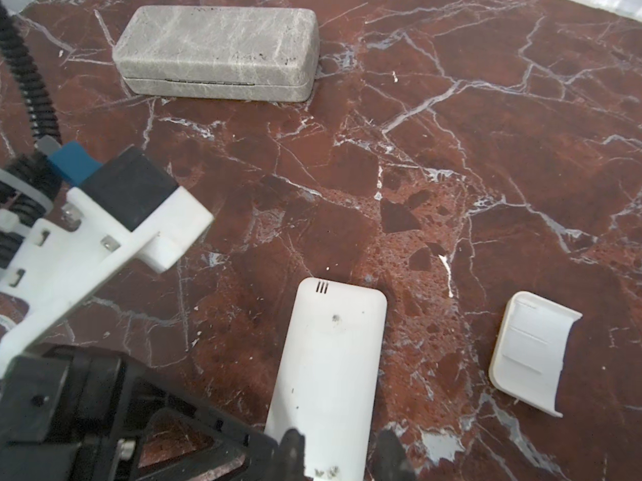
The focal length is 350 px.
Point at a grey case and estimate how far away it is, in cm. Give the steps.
Position in the image: (206, 52)
Opposite edges: (214, 97), (217, 7)
Size in the image = √((217 - 214)² + (97 - 7)²) = 90 px
Physical size ≈ 7.1 cm
Depth = focal length × physical size / size in the image = 350 × 7.1 / 90 = 27.6 cm
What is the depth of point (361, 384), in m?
0.183
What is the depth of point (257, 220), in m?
0.246
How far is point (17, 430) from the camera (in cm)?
9.0
